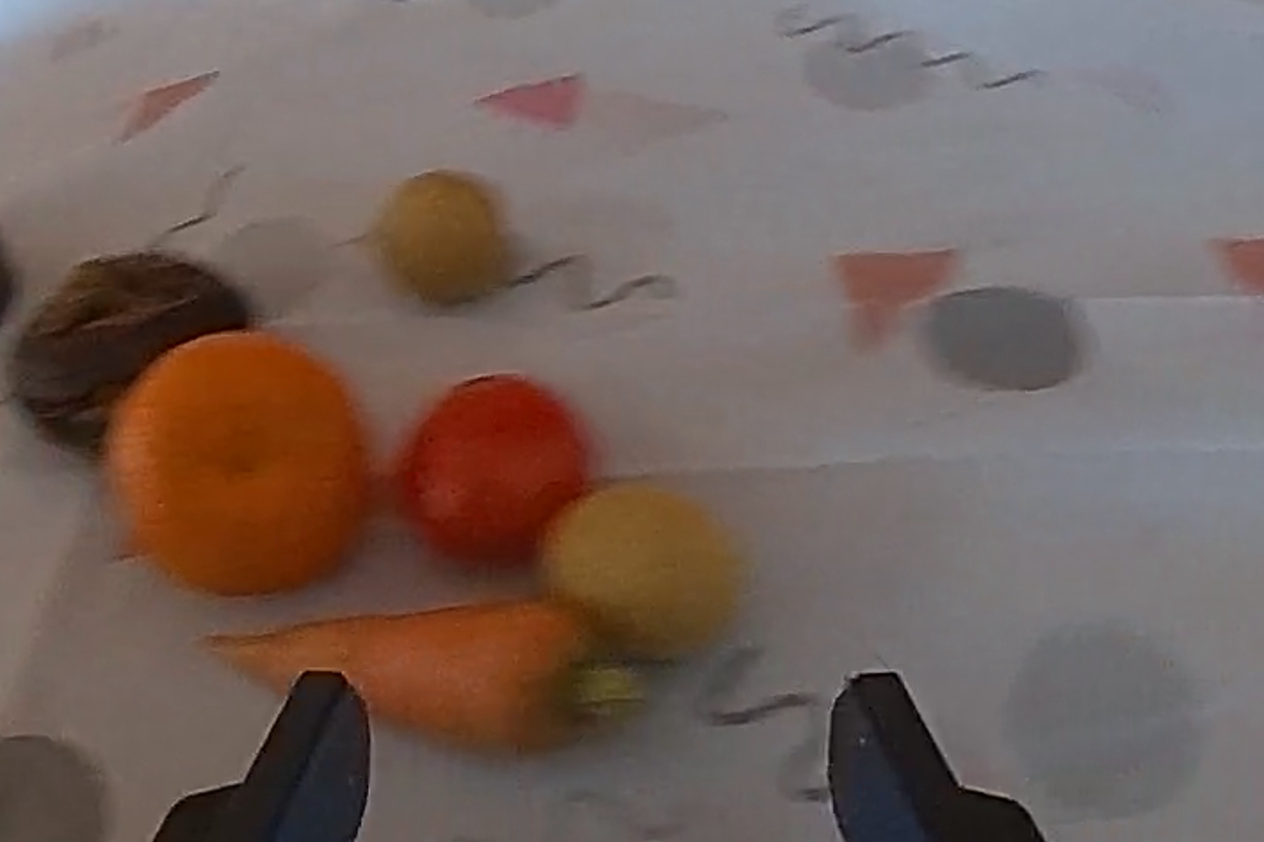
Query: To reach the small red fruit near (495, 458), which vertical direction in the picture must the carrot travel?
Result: up
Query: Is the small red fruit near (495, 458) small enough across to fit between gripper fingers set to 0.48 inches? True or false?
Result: false
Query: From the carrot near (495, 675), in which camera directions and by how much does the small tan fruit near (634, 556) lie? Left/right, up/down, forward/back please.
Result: 0.7 inches right; 0.6 inches up; 0.4 inches forward
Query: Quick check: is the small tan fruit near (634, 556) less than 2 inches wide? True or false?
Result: true
